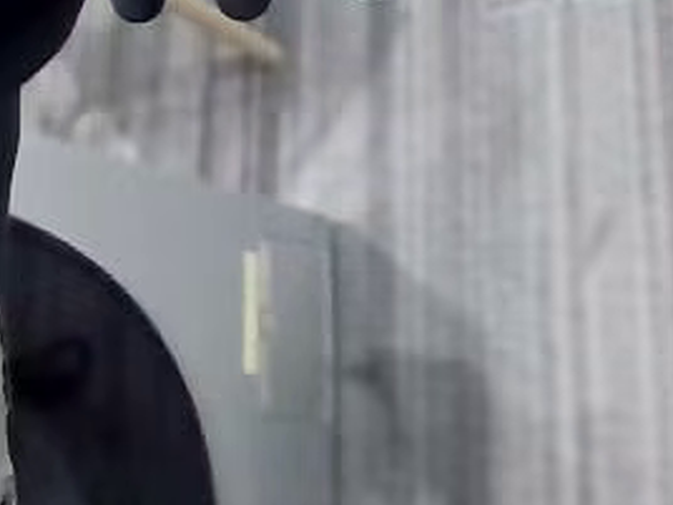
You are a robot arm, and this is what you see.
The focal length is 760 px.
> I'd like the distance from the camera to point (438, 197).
The camera sees point (438, 197) at a depth of 72.1 cm.
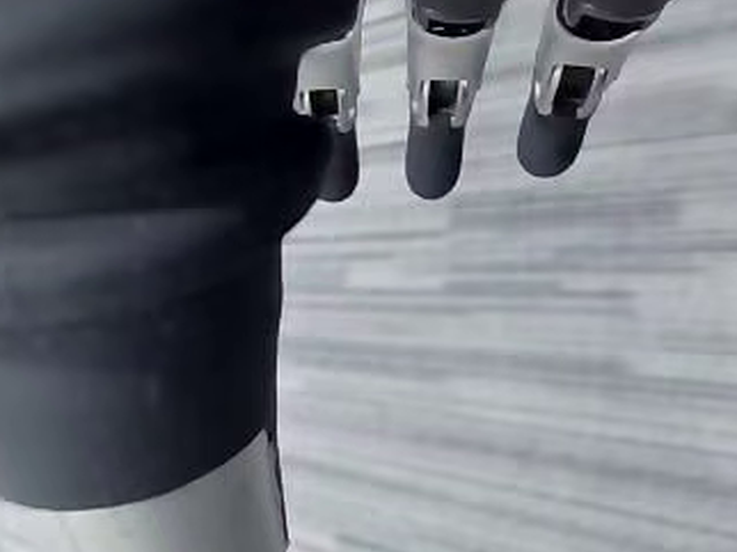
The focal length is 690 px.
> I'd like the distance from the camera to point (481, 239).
The camera sees point (481, 239) at a depth of 74.6 cm.
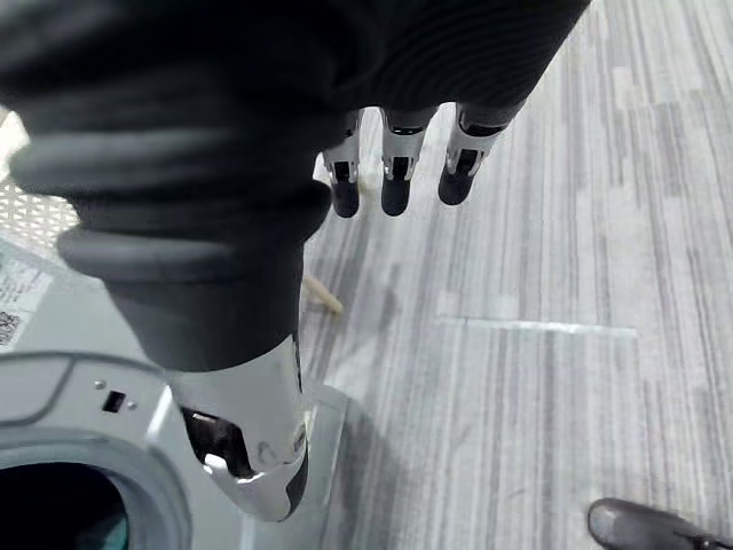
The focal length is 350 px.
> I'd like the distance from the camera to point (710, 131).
The camera sees point (710, 131) at a depth of 66.8 cm.
